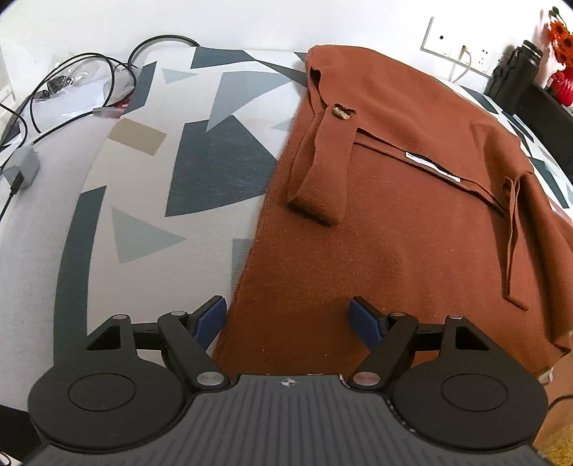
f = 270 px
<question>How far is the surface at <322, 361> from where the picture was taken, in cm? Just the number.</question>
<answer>13.8</answer>
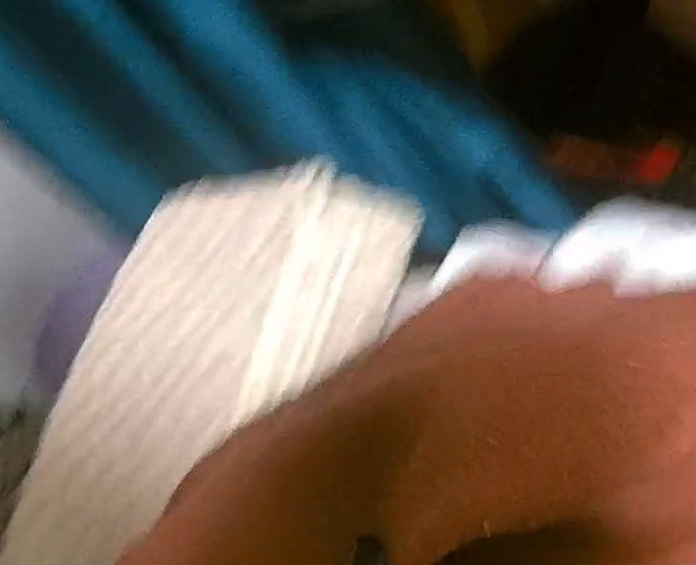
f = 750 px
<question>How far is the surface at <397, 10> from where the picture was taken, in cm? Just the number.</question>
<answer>55.1</answer>
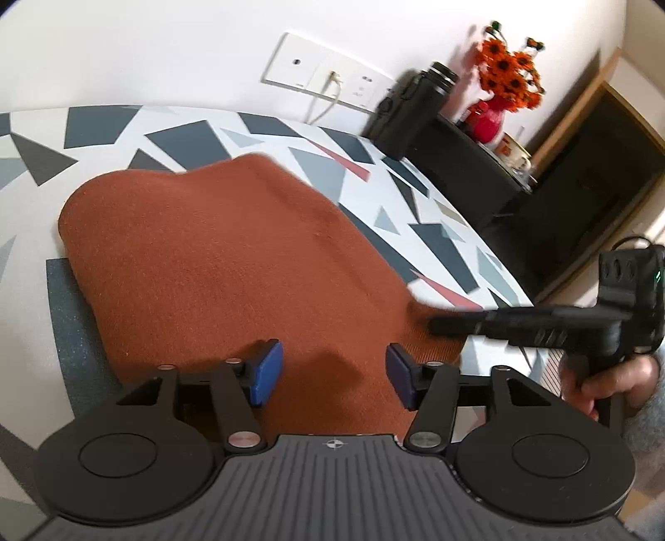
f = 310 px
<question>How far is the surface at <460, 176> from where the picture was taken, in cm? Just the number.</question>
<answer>65.9</answer>
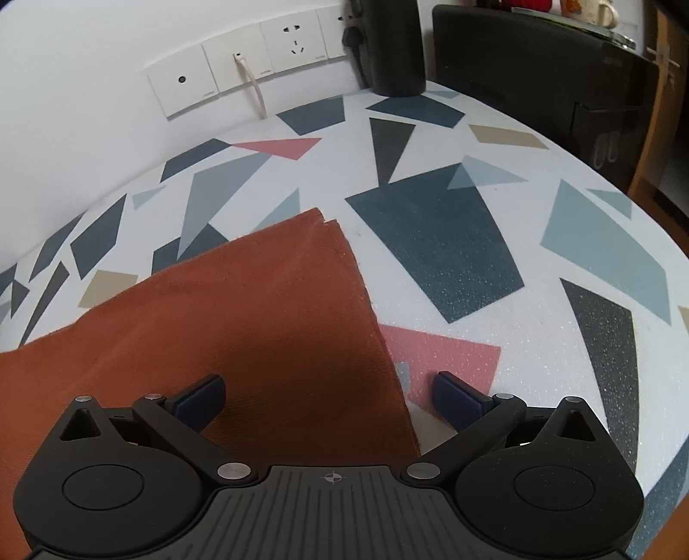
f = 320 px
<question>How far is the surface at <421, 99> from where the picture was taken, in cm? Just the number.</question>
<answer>37.4</answer>
